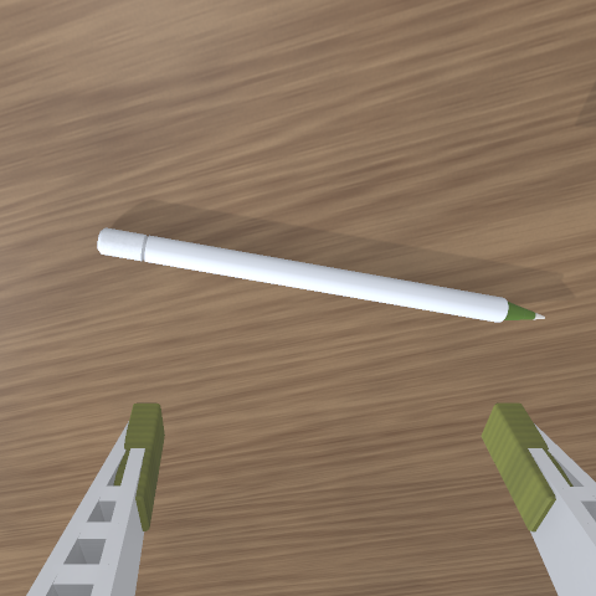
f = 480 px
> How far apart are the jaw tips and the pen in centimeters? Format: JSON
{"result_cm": 4.4}
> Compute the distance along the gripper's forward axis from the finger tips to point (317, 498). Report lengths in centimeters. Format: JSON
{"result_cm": 4.2}
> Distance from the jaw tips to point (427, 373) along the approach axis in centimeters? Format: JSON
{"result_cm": 4.5}
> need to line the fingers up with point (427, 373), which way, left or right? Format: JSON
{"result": "right"}
